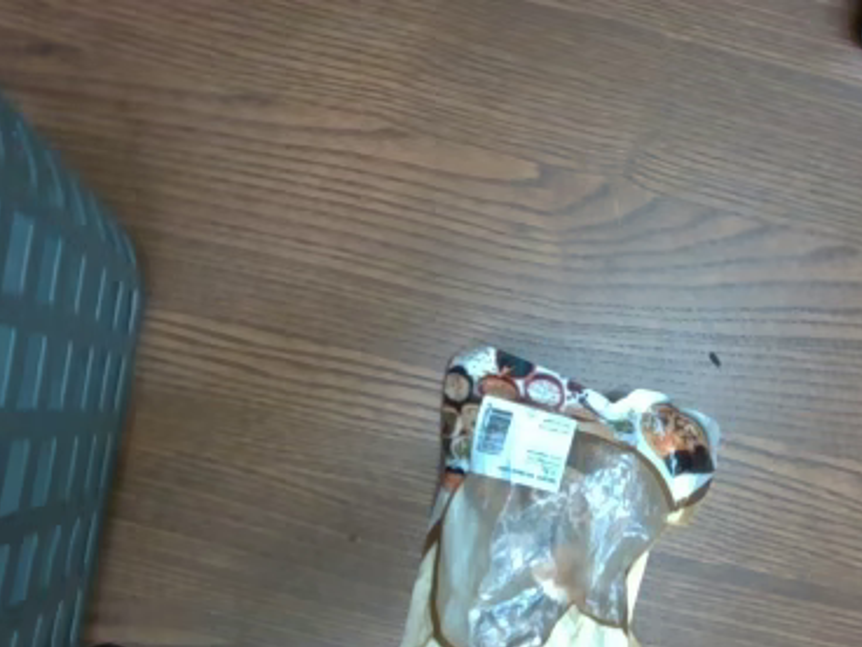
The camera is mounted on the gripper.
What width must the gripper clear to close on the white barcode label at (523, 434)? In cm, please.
Just about 4.6 centimeters.
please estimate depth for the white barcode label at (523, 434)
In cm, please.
Somewhere near 37.9 centimeters.
